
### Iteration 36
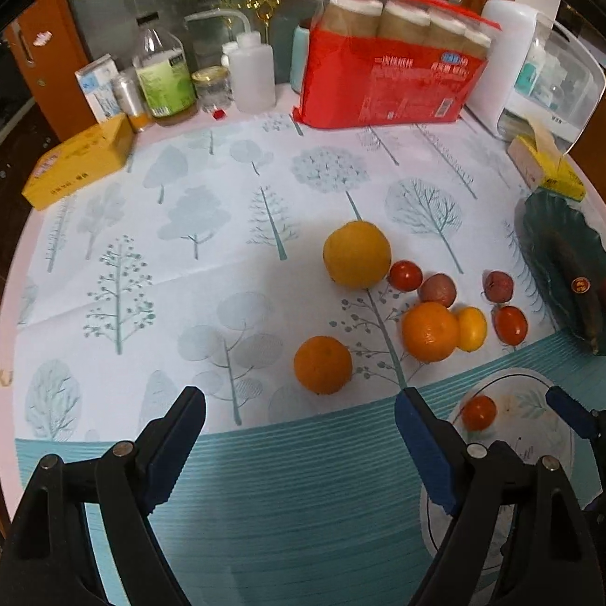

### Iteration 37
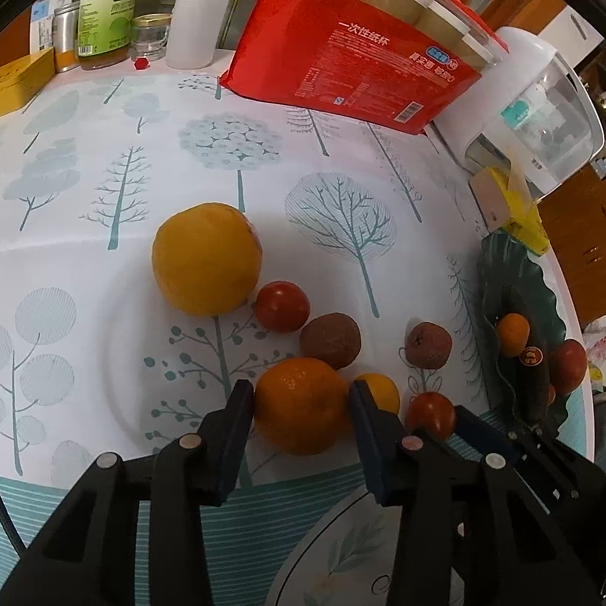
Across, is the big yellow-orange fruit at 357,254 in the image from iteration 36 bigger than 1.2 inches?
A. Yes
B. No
A. Yes
